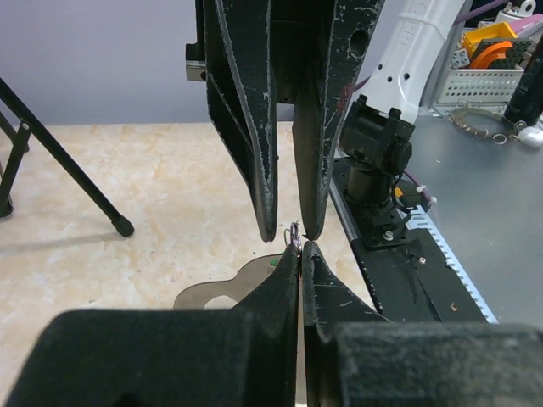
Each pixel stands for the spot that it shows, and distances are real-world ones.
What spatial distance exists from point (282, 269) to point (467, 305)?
0.378 meters

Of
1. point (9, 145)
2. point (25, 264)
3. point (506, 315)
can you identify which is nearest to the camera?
point (506, 315)

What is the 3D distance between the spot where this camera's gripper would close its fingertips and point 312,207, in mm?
19

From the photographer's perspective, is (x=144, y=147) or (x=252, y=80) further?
(x=144, y=147)

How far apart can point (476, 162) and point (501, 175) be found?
0.160 feet

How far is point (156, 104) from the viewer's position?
0.724 m

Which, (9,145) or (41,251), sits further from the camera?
(9,145)

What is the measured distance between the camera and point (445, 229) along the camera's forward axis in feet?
1.648

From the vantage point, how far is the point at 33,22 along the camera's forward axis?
2.006 ft

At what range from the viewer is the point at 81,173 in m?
0.426

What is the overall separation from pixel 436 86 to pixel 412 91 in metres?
0.444

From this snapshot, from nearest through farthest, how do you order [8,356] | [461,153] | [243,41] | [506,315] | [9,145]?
[243,41]
[8,356]
[506,315]
[9,145]
[461,153]

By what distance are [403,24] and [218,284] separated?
0.364 metres

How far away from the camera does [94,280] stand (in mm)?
423

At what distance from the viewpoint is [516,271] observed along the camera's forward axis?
0.447 m

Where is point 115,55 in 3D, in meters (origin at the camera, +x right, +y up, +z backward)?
(-0.269, 0.258, -0.658)

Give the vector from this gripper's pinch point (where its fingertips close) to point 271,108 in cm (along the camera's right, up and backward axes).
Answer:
(-1.3, 5.5, 1.1)

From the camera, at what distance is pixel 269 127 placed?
13.9cm

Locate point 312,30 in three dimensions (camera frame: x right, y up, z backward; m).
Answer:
(0.017, 0.071, -0.149)

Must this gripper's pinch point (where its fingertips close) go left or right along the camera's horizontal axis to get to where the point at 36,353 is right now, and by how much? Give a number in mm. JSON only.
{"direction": "left", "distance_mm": 34}

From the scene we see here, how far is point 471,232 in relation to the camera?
498 millimetres

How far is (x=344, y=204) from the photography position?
0.530 meters

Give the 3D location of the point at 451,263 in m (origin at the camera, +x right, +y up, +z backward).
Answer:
(0.232, -0.077, -0.453)

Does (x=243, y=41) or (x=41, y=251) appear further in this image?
(x=41, y=251)

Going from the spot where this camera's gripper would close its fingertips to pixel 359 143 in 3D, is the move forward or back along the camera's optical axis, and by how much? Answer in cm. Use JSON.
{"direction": "forward", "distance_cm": 29.8}

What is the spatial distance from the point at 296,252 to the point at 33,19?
0.684 meters

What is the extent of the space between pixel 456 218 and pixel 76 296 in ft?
1.641
